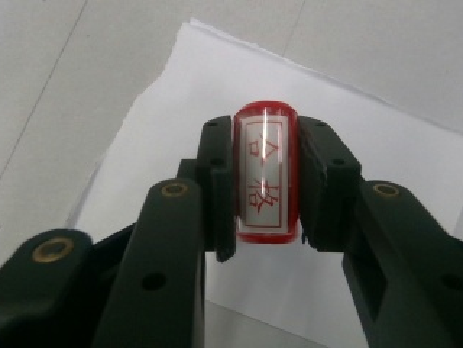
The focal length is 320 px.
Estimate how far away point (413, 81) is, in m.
0.145
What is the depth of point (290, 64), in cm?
14.1
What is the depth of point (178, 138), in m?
0.135
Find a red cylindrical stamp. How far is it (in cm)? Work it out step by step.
Pixel: (265, 119)
Edges: (265, 102), (265, 242)
Apparent size = 242 − 102 = 140 px
Actual size ≈ 4.5 cm
Distance from the camera = focal length × actual size / apparent size = 320 × 4.5 / 140 = 10.3 cm
